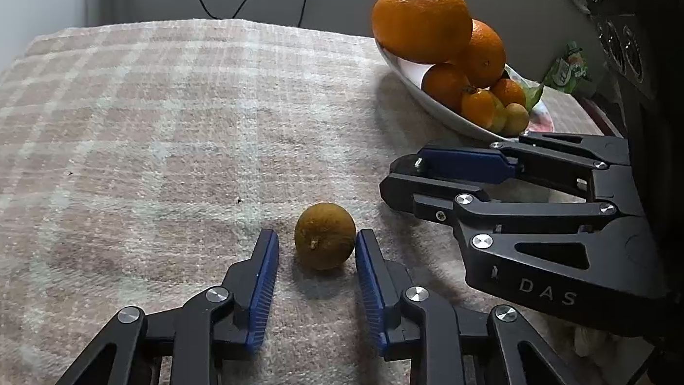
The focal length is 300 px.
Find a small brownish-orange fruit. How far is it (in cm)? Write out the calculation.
Pixel: (325, 244)
Opposite edges: (294, 237), (355, 237)
Apparent size = 355 - 294 = 61 px
Actual size ≈ 2.4 cm
Distance = focal length * actual size / apparent size = 300 * 2.4 / 61 = 11.8 cm
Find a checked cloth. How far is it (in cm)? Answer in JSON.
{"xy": [152, 129], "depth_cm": 15.3}
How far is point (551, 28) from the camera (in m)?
0.618
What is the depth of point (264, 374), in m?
0.086
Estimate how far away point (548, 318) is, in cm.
11.6
